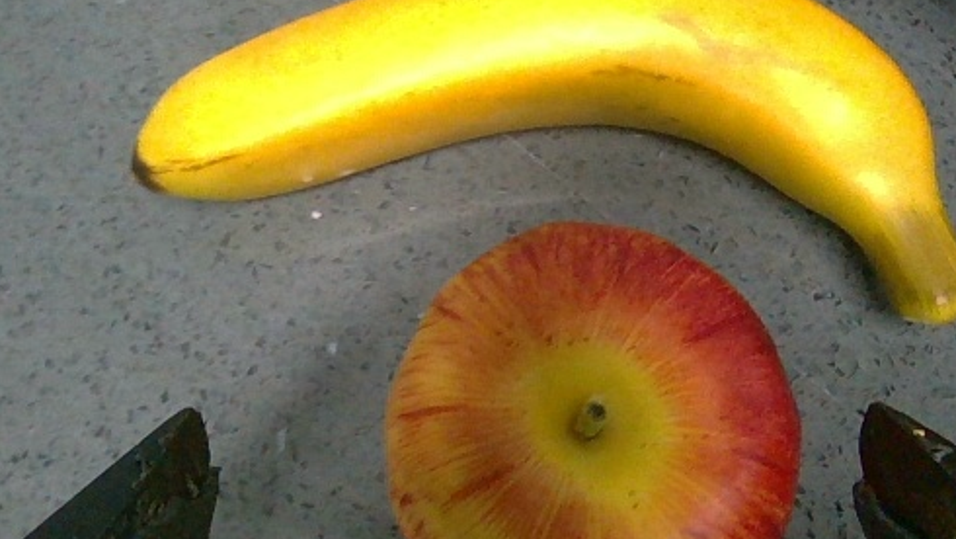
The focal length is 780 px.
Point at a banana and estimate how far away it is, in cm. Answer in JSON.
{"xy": [693, 47], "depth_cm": 16.8}
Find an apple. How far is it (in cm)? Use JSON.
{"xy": [594, 418], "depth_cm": 11.0}
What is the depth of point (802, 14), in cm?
16.7
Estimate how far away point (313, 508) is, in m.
0.172
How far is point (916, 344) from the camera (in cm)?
17.3
